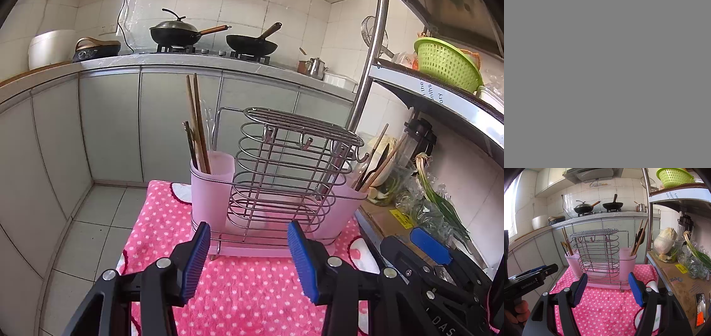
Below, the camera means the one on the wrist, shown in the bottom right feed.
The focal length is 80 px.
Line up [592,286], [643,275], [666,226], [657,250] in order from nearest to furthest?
1. [592,286]
2. [643,275]
3. [657,250]
4. [666,226]

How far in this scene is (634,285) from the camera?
94mm

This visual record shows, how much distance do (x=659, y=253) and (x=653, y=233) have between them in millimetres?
133

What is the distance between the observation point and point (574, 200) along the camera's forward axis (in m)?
1.226

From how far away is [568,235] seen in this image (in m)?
0.990

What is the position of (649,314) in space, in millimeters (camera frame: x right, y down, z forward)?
(33, 50, 44)

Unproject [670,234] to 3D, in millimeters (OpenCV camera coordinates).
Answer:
(372, -109, 355)

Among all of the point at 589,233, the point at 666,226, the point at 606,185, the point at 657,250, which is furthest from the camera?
the point at 606,185

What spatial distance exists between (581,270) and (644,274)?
304 mm

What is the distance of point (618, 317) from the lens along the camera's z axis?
0.203 metres

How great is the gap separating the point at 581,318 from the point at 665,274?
1.369 feet

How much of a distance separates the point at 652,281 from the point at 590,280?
11.03 inches

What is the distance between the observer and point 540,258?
2.380 ft

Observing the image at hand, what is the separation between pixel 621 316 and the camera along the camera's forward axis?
206 mm

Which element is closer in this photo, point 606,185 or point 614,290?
point 614,290

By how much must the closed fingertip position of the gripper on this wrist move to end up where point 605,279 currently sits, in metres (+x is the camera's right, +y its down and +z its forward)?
(-0.011, 0.075, 0.193)

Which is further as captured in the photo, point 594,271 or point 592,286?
point 594,271

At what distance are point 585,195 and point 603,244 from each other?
3.506 feet

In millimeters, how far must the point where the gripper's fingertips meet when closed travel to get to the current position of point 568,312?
91

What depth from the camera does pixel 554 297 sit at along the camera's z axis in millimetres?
64

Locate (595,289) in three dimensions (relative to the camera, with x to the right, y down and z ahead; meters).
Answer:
(-0.056, 0.162, 0.326)

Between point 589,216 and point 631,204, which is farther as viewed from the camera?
point 631,204

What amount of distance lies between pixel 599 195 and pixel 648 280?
1519 millimetres

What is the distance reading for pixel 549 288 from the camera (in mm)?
833

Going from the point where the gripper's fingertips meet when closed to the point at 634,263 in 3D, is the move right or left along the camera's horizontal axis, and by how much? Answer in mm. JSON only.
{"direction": "right", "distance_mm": 86}

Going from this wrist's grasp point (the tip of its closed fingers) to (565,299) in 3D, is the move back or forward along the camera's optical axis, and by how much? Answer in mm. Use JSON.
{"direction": "back", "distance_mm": 70}

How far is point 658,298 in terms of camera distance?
0.062 m
